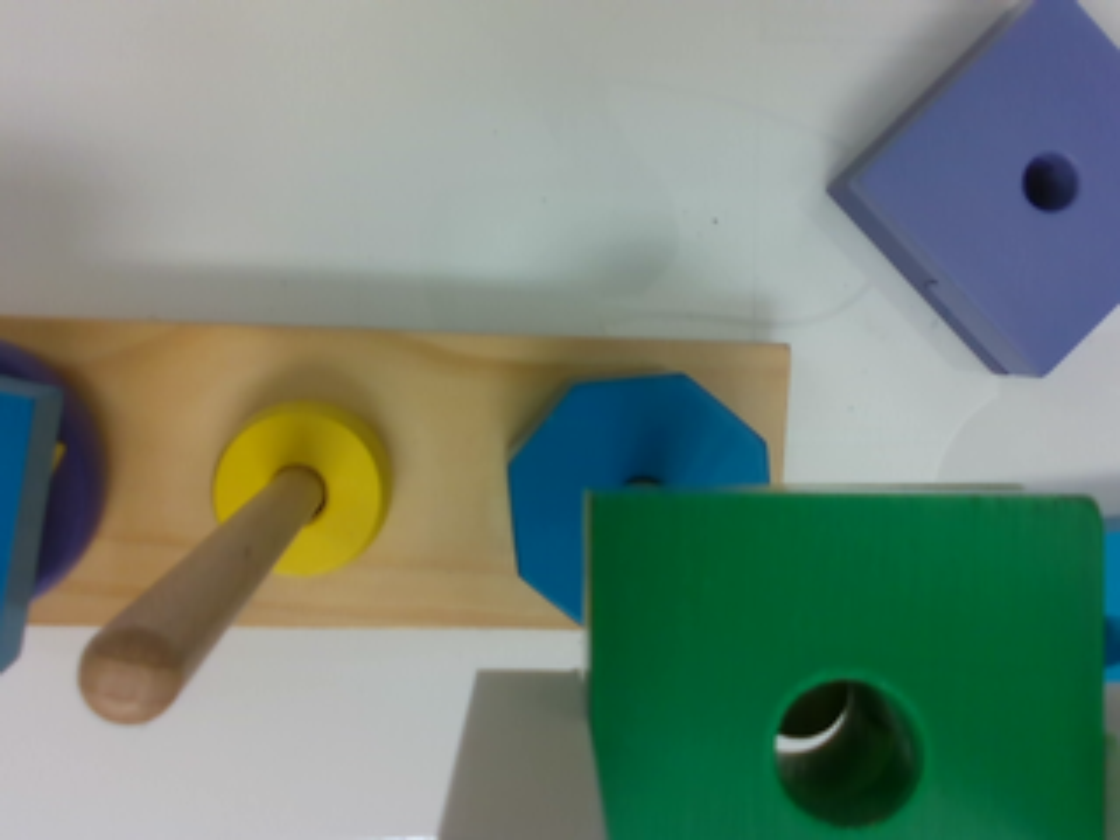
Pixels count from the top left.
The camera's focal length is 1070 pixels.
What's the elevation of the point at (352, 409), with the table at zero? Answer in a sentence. The point at (352, 409) is 0.020 m above the table.
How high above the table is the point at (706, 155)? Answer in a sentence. Relative to the table, the height of the point at (706, 155) is 0.000 m.
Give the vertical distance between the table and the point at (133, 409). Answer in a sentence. The point at (133, 409) is 0.020 m above the table.
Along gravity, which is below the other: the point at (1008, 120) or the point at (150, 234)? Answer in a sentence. Of the point at (1008, 120) and the point at (150, 234), the point at (150, 234) is lower.
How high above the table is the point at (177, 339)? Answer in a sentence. The point at (177, 339) is 0.020 m above the table.
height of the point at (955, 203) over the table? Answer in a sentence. Measured up from the table, the point at (955, 203) is at 0.027 m.
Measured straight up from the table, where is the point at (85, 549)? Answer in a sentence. Measured up from the table, the point at (85, 549) is at 0.025 m.
